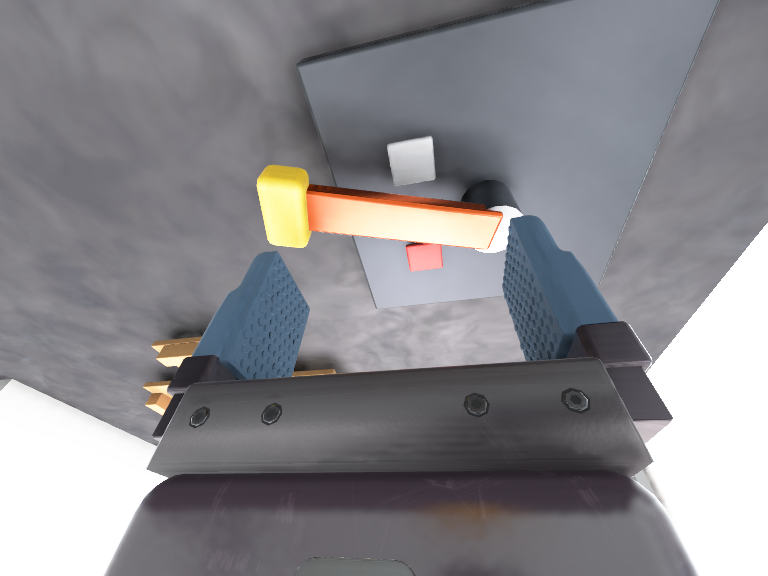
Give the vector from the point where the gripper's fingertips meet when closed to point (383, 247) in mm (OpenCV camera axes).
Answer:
(-5, -18, 63)

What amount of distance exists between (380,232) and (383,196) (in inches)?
0.70

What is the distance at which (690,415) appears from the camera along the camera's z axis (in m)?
1.52

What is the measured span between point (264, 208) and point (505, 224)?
112 mm

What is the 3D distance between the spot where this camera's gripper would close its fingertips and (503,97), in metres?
0.09

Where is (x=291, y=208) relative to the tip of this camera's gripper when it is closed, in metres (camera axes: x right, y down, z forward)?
(-0.045, -0.027, 0.004)

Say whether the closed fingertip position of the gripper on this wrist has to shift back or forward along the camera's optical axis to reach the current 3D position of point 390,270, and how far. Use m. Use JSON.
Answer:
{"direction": "forward", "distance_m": 0.076}

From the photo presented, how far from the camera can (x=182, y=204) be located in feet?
0.62

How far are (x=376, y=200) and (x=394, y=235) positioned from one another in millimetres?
21

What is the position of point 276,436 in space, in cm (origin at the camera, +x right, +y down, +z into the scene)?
(-2.2, 3.0, 6.3)

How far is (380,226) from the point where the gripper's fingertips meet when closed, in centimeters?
2.9

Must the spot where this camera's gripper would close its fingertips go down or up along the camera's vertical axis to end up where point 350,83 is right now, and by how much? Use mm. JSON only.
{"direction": "up", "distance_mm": 80}

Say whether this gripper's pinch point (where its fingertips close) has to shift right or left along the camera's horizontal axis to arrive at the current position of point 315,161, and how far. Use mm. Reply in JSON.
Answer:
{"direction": "left", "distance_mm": 42}

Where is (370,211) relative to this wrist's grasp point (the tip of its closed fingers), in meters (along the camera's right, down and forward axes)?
(-0.011, -0.028, 0.011)

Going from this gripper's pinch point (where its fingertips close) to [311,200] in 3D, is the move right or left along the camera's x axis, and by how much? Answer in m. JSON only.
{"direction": "left", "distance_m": 0.038}

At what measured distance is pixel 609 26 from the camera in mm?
115

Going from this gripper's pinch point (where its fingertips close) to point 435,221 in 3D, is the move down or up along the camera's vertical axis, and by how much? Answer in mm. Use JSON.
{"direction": "up", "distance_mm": 24}

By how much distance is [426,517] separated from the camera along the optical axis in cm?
4.8

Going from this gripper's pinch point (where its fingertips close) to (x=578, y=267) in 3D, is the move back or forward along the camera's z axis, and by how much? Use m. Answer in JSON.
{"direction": "back", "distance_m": 0.044}

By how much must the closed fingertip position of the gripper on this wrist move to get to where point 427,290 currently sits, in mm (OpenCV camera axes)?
(27, 9, 89)
